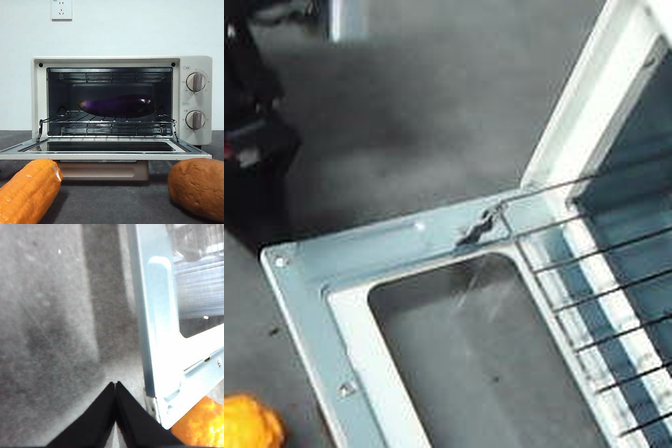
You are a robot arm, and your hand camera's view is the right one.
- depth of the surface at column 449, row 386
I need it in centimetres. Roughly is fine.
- 50 cm.
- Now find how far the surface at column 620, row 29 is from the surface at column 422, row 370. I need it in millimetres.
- 210 mm.
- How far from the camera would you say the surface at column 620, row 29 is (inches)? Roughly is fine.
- 17 in.
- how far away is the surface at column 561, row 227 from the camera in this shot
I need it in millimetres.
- 518 mm.
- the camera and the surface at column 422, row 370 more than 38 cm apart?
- Yes.
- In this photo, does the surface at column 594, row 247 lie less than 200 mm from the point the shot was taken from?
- No.
